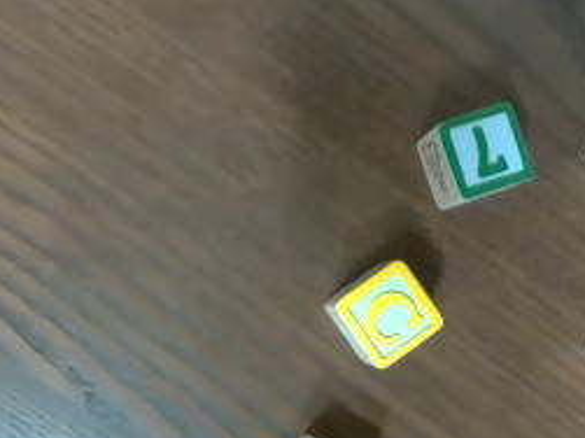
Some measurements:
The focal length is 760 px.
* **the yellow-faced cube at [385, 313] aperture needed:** 0.033 metres
